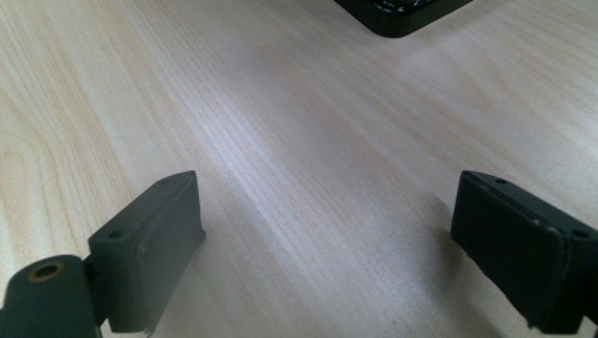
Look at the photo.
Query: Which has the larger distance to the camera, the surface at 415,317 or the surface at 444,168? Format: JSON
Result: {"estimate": "surface at 444,168"}
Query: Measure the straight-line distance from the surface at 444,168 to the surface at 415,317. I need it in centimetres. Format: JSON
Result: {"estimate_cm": 5.3}
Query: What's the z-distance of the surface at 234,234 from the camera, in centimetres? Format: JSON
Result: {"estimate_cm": 10.1}
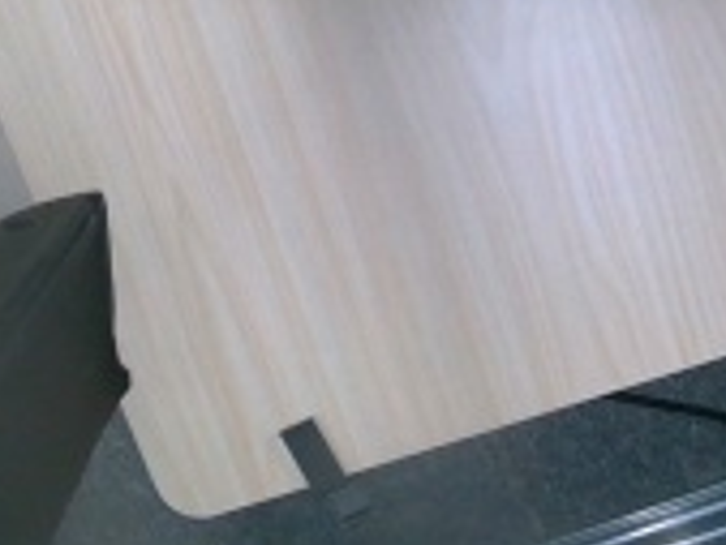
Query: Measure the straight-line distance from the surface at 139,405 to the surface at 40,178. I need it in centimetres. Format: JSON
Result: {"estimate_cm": 13.2}
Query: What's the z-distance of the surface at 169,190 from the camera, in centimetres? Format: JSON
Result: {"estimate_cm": 46.5}
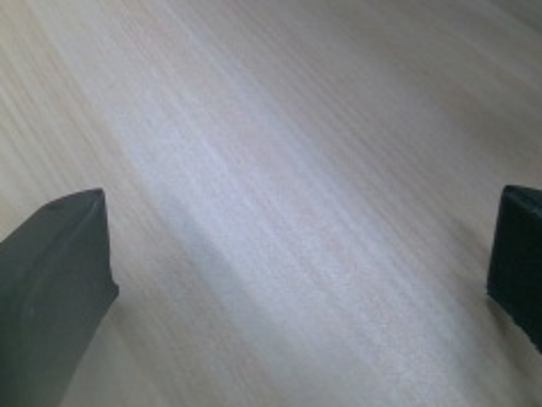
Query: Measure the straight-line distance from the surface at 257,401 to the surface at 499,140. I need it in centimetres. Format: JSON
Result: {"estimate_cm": 8.1}
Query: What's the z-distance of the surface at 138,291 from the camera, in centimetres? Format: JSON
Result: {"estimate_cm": 10.8}
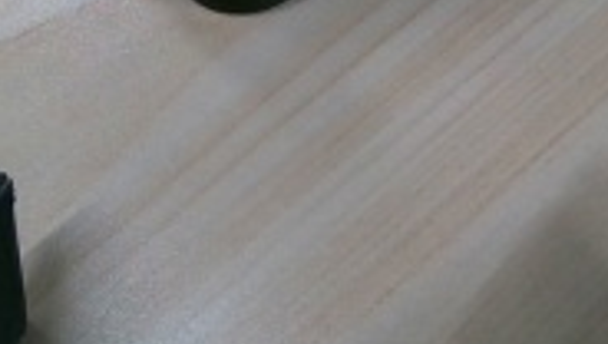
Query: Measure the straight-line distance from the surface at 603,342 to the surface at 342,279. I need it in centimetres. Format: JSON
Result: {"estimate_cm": 3.7}
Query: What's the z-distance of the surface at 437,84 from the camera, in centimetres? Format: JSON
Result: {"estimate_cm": 11.8}
